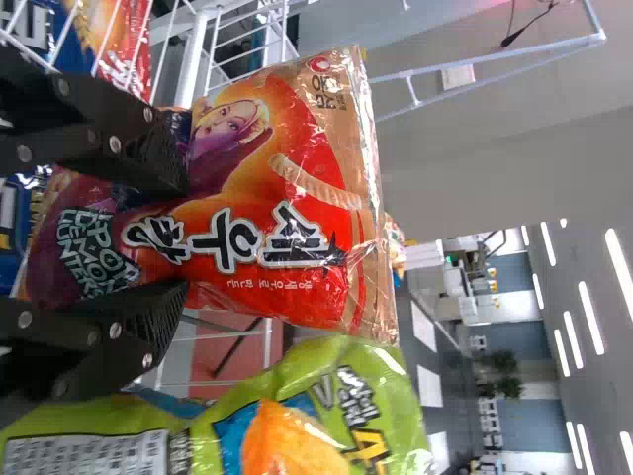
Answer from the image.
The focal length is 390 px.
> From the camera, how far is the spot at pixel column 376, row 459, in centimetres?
It's roughly 16.2 cm from the lens.
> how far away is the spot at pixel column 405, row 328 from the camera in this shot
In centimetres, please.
About 497.9 cm from the camera.
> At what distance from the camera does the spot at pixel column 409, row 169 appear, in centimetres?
Roughly 154.1 cm.
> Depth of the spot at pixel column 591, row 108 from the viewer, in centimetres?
Around 127.4 cm.
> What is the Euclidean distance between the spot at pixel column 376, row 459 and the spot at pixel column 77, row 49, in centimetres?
Around 32.0 cm.
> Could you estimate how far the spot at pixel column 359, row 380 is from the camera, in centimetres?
17.7 cm, roughly.
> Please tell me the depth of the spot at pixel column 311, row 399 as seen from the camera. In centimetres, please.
The depth is 16.4 cm.
